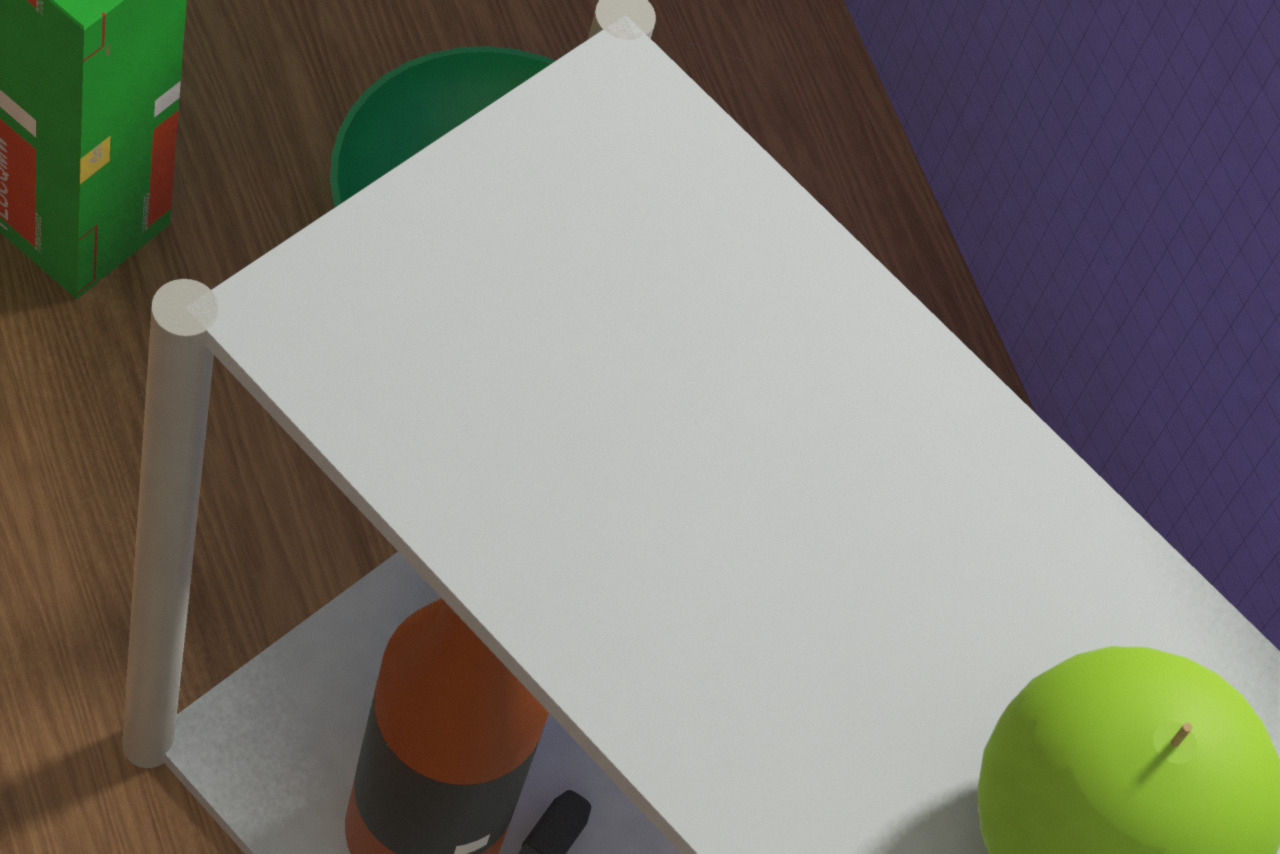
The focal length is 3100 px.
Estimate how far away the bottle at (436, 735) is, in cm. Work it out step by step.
Physical size ≈ 5.8 cm
Endpoints: (368, 719), (532, 758)
Size in the image = √((532 - 368)² + (758 - 719)²) = 169 px
Depth = focal length × physical size / size in the image = 3100 × 5.8 / 169 = 106.4 cm
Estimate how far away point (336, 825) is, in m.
1.167
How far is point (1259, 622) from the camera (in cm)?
117.9
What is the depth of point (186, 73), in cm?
133.2
